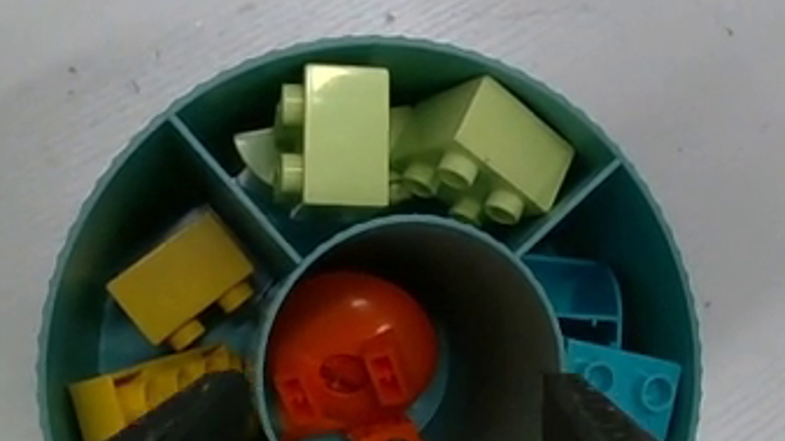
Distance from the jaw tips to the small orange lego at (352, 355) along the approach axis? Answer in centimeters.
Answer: Roughly 5.2 centimeters ahead of the tips.
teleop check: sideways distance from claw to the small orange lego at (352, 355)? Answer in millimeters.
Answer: Around 12 millimeters to the left.
